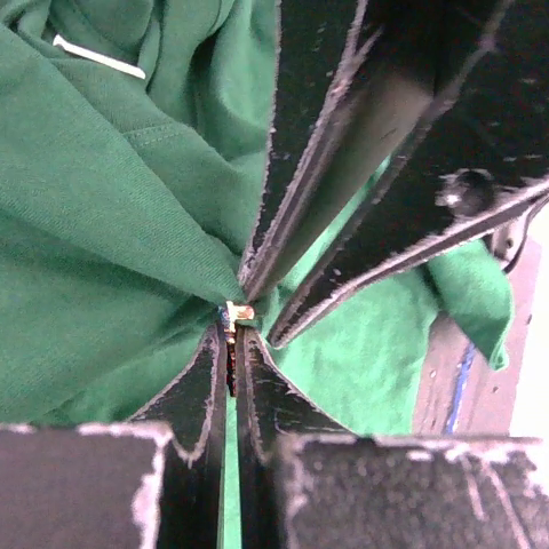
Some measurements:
How much more must the gripper move forward for its fingers to be level with the green fabric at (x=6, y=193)? No need to be exact. Don't use digits.
two centimetres
Is the robot's tool lined up with the green fabric, allowing 4.6 centimetres of error? True or false?
false
